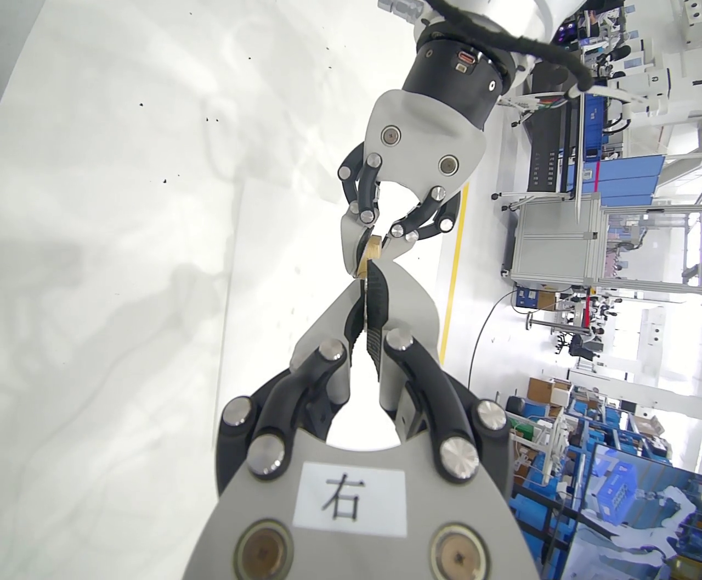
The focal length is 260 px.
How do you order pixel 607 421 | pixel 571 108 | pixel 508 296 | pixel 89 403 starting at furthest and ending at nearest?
pixel 607 421
pixel 508 296
pixel 571 108
pixel 89 403

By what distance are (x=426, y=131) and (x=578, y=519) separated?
8.193 feet

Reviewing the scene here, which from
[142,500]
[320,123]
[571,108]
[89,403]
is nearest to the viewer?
[89,403]

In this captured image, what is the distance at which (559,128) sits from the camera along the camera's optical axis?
2.318 m

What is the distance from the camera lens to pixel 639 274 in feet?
7.452

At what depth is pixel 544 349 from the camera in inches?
194.16

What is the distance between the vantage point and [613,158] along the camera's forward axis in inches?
196.81

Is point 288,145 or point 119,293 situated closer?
point 119,293

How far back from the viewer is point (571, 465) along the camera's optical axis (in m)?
3.133

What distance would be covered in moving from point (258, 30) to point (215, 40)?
0.181ft

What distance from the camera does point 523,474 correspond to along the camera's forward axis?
233.8 cm

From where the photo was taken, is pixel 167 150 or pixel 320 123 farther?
pixel 320 123

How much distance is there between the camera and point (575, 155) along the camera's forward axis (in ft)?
7.044

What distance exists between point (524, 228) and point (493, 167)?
0.788 metres

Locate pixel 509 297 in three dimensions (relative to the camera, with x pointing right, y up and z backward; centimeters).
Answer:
(191.9, -24.7, -320.1)

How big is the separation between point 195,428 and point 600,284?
3.263m

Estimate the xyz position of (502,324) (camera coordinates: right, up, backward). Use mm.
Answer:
(1764, -555, -3095)

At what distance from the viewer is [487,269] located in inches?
104.42

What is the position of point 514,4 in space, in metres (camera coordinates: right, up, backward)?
(0.086, 0.149, -0.127)

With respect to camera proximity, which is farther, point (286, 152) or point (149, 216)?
point (286, 152)

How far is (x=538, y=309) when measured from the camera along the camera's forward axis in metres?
3.282

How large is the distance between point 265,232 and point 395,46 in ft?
1.264

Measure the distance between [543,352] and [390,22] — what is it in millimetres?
5942
